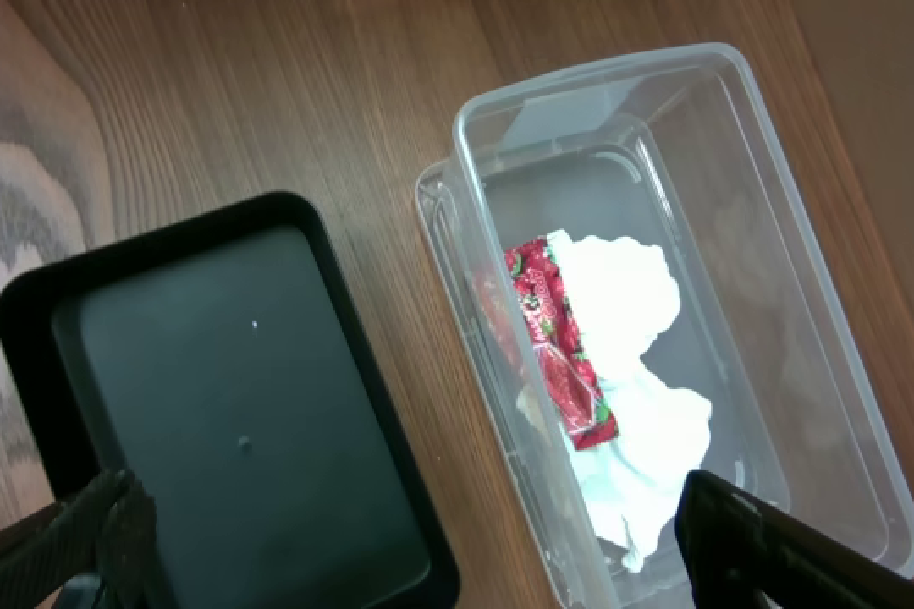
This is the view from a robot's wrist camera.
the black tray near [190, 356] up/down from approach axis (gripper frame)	down 11.0 cm
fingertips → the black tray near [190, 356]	29.0 cm
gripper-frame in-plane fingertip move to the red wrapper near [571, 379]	right 9.8 cm, down 12.1 cm
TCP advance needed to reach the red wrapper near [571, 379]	21.9 cm
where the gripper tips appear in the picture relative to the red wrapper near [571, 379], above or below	below
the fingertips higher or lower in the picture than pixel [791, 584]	higher
